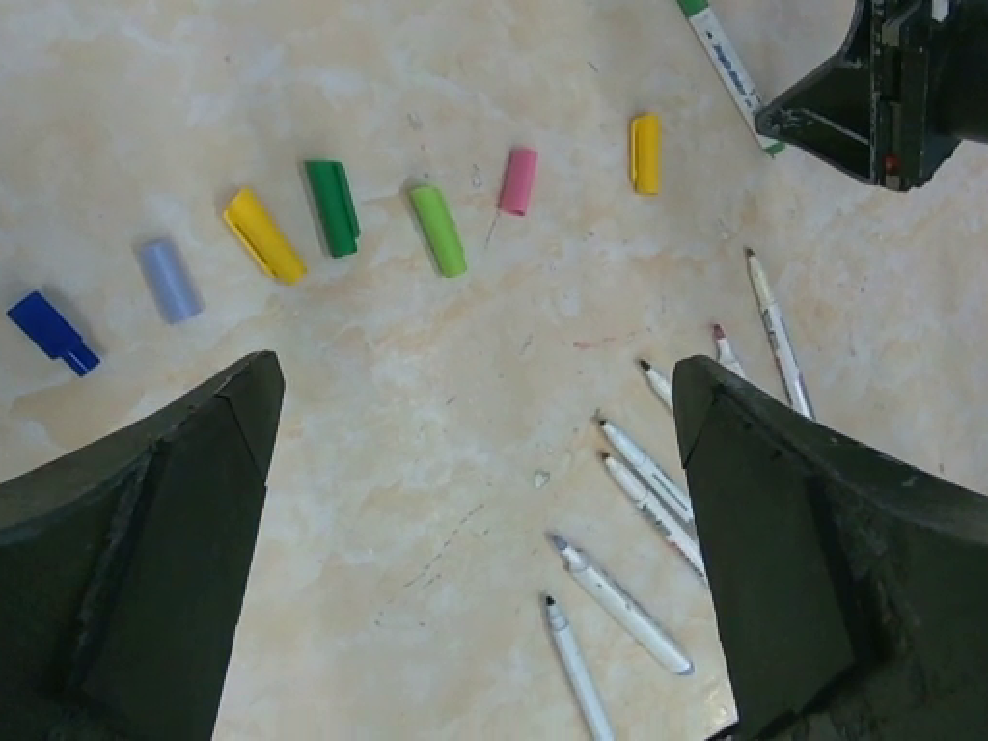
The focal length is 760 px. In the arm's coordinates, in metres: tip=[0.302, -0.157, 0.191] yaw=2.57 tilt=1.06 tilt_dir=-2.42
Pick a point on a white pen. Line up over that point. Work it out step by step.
White pen: pixel (562, 633)
Where the gripper would land: (293, 373)
Gap right in the image ≈ 0.130 m
Gap up in the image ≈ -0.123 m
Image right, in the arm's axes = (cos(yaw), sin(yaw)) = (cos(2.57), sin(2.57)) = (-0.841, 0.541)
Image up, in the arm's axes = (-sin(yaw), cos(yaw)) = (-0.541, -0.841)
Move = gap right × image right + gap up × image up = 0.130 × (-0.841, 0.541) + (-0.123) × (-0.541, -0.841) = (-0.043, 0.174) m
Goal = tip + move = (0.302, -0.157) + (-0.043, 0.174) = (0.259, 0.017) m
Distance to move = √((-0.043)² + 0.174²) = 0.179 m
Lined up already (within 0.02 m)? 0.179 ≥ 0.02, so no
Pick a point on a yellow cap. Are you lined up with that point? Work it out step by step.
Yellow cap: pixel (261, 238)
Where the gripper would land: (293, 373)
Gap right in the image ≈ -0.017 m
Gap up in the image ≈ 0.052 m
Image right, in the arm's axes = (cos(yaw), sin(yaw)) = (cos(2.57), sin(2.57)) = (-0.841, 0.541)
Image up, in the arm's axes = (-sin(yaw), cos(yaw)) = (-0.541, -0.841)
Move = gap right × image right + gap up × image up = -0.017 × (-0.841, 0.541) + 0.052 × (-0.541, -0.841) = (-0.014, -0.053) m
Goal = tip + move = (0.302, -0.157) + (-0.014, -0.053) = (0.288, -0.210) m
Distance to move = √((-0.014)² + (-0.053)²) = 0.055 m
Lined up (within 0.02 m)? 0.055 ≥ 0.02, so no
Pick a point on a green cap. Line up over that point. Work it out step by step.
Green cap: pixel (325, 172)
Where the gripper would land: (293, 373)
Gap right in the image ≈ 0.007 m
Gap up in the image ≈ 0.081 m
Image right, in the arm's axes = (cos(yaw), sin(yaw)) = (cos(2.57), sin(2.57)) = (-0.841, 0.541)
Image up, in the arm's axes = (-sin(yaw), cos(yaw)) = (-0.541, -0.841)
Move = gap right × image right + gap up × image up = 0.007 × (-0.841, 0.541) + 0.081 × (-0.541, -0.841) = (-0.050, -0.064) m
Goal = tip + move = (0.302, -0.157) + (-0.050, -0.064) = (0.252, -0.221) m
Distance to move = √((-0.050)² + (-0.064)²) = 0.081 m
Lined up already (within 0.02 m)? 0.081 ≥ 0.02, so no
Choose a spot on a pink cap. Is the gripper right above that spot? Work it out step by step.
Pink cap: pixel (523, 161)
Where the gripper would land: (293, 373)
Gap right in the image ≈ 0.102 m
Gap up in the image ≈ 0.098 m
Image right, in the arm's axes = (cos(yaw), sin(yaw)) = (cos(2.57), sin(2.57)) = (-0.841, 0.541)
Image up, in the arm's axes = (-sin(yaw), cos(yaw)) = (-0.541, -0.841)
Move = gap right × image right + gap up × image up = 0.102 × (-0.841, 0.541) + 0.098 × (-0.541, -0.841) = (-0.139, -0.027) m
Goal = tip + move = (0.302, -0.157) + (-0.139, -0.027) = (0.163, -0.184) m
Distance to move = √((-0.139)² + (-0.027)²) = 0.142 m
Lined up (within 0.02 m)? 0.142 ≥ 0.02, so no
